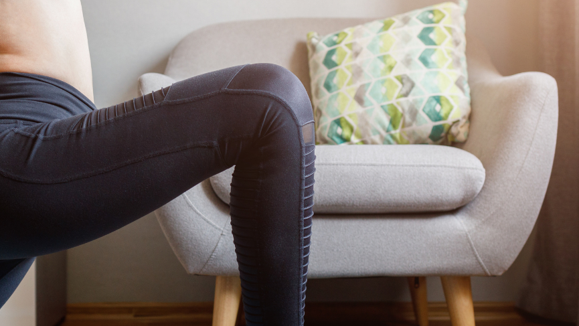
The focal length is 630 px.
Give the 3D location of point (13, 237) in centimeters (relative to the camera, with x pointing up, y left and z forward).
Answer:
(-9, 32, 72)

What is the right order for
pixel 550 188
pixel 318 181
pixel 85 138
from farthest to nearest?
pixel 550 188 → pixel 318 181 → pixel 85 138

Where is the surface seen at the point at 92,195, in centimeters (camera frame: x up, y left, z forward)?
(-4, 23, 71)

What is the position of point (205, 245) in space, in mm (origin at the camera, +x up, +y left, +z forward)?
(-177, 181, 1350)

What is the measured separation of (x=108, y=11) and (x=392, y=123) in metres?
1.04

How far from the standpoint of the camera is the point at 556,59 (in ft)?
6.54

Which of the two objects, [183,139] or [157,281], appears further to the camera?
[157,281]

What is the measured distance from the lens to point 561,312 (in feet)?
6.25

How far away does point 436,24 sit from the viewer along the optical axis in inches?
69.8

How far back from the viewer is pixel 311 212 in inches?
32.2

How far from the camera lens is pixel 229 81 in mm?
783

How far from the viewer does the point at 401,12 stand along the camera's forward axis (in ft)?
7.16

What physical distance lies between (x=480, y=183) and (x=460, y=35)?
1.91 ft

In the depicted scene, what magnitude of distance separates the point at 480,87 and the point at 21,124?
1.27 meters

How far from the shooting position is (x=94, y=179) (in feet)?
2.34

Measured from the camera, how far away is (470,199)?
1.40m

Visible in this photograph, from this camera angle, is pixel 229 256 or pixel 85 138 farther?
pixel 229 256

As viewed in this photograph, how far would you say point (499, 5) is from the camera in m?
2.22

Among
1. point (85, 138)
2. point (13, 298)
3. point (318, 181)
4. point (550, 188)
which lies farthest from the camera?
point (550, 188)

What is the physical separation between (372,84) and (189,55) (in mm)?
561

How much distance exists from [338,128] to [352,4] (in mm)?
641

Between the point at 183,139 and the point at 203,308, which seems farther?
the point at 203,308

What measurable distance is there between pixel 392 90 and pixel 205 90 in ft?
3.22
